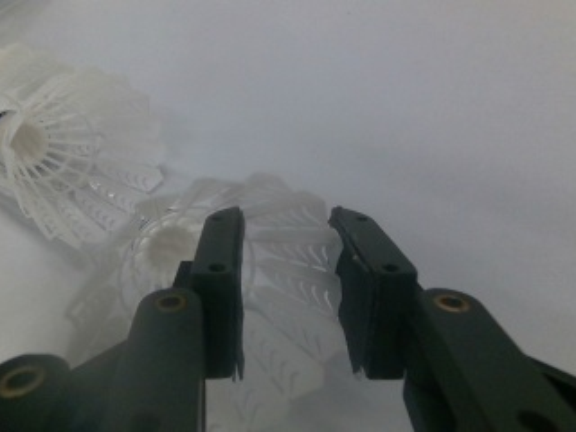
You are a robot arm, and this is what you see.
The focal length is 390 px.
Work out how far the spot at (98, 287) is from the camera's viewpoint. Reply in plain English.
The spot at (98, 287) has a depth from the camera of 141 mm.
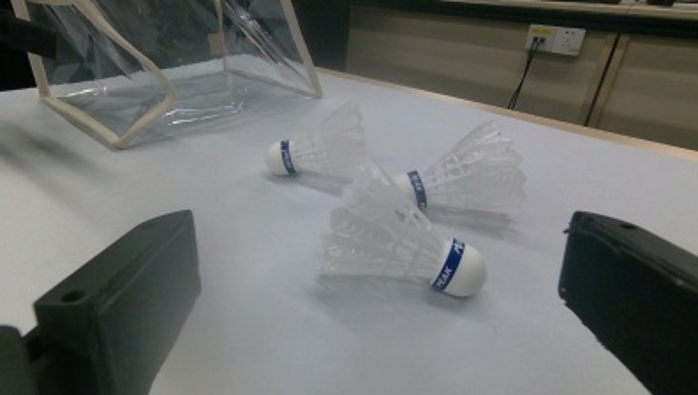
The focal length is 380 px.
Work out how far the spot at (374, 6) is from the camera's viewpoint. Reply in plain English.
The spot at (374, 6) has a depth from the camera of 1532 mm.
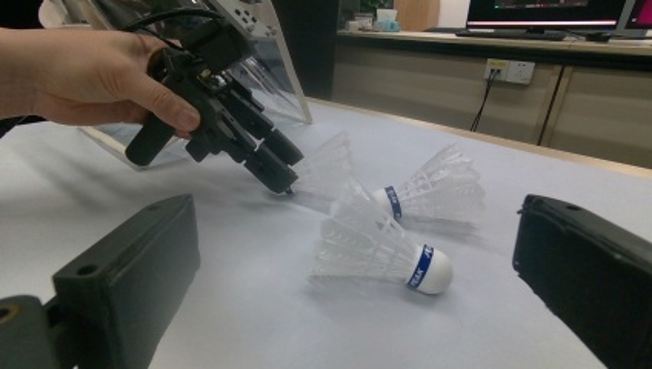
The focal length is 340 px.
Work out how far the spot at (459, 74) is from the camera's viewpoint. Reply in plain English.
The spot at (459, 74) has a depth from the camera of 1345 mm.
